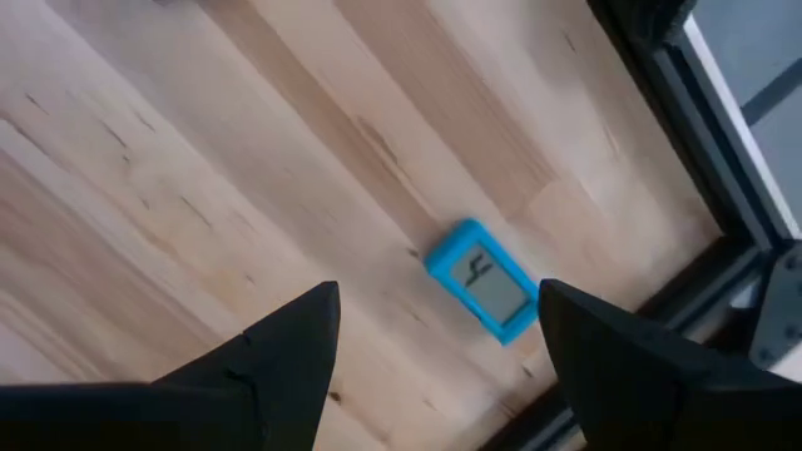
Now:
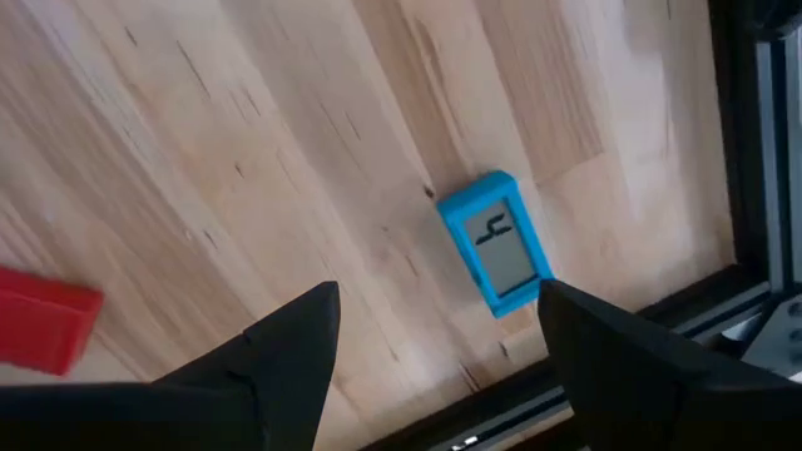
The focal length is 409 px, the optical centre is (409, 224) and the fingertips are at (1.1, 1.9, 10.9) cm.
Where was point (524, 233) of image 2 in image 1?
[505, 265]
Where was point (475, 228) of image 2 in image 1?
[461, 273]
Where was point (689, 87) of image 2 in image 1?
[616, 101]
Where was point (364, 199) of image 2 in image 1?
[358, 273]
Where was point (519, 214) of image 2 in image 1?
[495, 251]
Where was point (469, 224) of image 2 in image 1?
[454, 271]
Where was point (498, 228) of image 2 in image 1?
[481, 268]
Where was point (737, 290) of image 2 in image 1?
[729, 260]
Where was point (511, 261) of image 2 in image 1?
[502, 292]
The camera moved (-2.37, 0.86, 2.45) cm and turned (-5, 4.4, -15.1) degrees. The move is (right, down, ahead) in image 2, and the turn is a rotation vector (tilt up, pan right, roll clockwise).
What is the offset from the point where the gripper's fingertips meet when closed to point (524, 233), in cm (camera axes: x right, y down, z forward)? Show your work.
Match in image 1: (505, 265)
Lens distortion: small
Corrected for the turn = (505, 265) rotated by (5, -4.4, 15.1) degrees = (463, 248)
Parallax in x = 463 − 524 = -61 px
Pixels from centre = 463 − 409 = 54 px
Depth = (focal length × move right − pixels from centre × move ahead) / parallax = (409 × (-2.37) − 54 × 2.45) / (-61) = (-969.33 − 132.3) / (-61) = -1101.63 / (-61) = 18.1 cm
Right of the camera = (x − centre x) × depth / focal length = (524 − 409) × 18.1 / 409 = 5.1 cm
Down from the camera = (y − centre y) × depth / focal length = (233 − 224) × 18.1 / 409 = 0.4 cm
From the fingertips = (right, down, depth) − fingertips = (5.1, 0.4, 18.1) − (1.1, 1.9, 10.9) = (4.0, -1.5, 7.2) cm
Between the fingers? no
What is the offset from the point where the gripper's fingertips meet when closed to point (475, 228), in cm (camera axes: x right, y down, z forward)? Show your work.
Match in image 1: (461, 273)
Lens distortion: small
Corrected for the turn = (461, 273) rotated by (5, -4.4, 15.1) degrees = (420, 245)
Parallax in x = 420 − 475 = -55 px
Pixels from centre = 420 − 409 = 11 px
Depth = (focal length × move right − pixels from centre × move ahead) / parallax = (409 × (-2.37) − 11 × 2.45) / (-55) = (-969.33 − 26.95) / (-55) = -996.28 / (-55) = 18.1 cm
Right of the camera = (x − centre x) × depth / focal length = (475 − 409) × 18.1 / 409 = 2.9 cm
Down from the camera = (y − centre y) × depth / focal length = (228 − 224) × 18.1 / 409 = 0.2 cm
From the fingertips = (right, down, depth) − fingertips = (2.9, 0.2, 18.1) − (1.1, 1.9, 10.9) = (1.8, -1.7, 7.2) cm
Between the fingers? no
